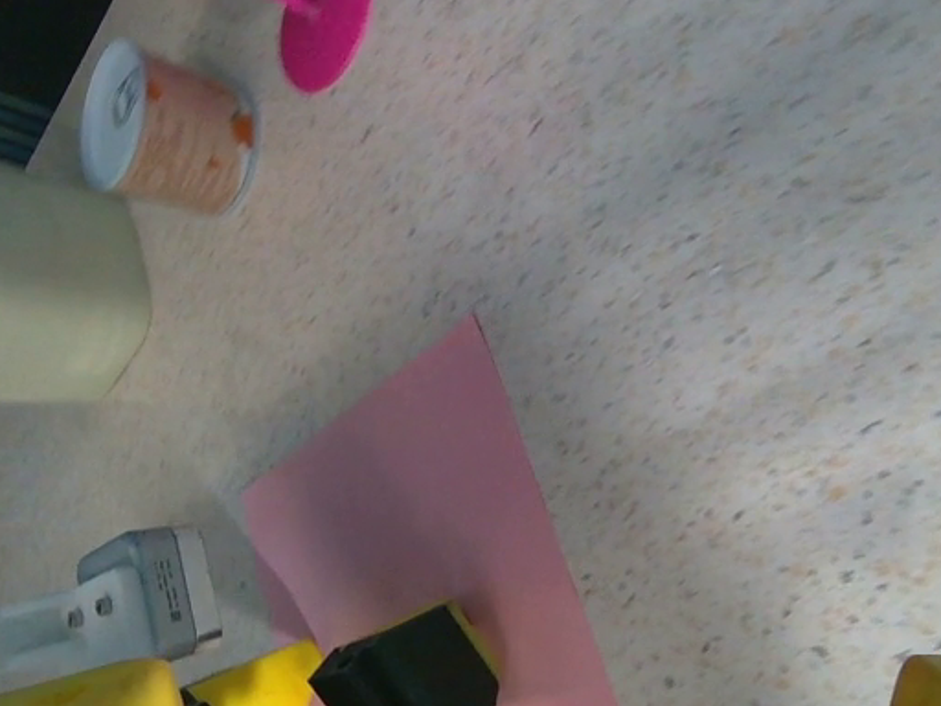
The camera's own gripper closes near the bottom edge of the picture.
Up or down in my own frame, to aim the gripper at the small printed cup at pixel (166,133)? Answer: up
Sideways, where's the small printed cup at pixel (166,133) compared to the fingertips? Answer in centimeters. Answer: 18.1 cm to the left
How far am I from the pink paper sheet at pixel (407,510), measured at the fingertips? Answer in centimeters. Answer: 22.4 cm
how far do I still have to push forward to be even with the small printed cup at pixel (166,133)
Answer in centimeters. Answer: 31.6 cm
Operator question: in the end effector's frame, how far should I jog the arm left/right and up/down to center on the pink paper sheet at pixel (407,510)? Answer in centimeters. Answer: 5.2 cm to the left; 9.8 cm down
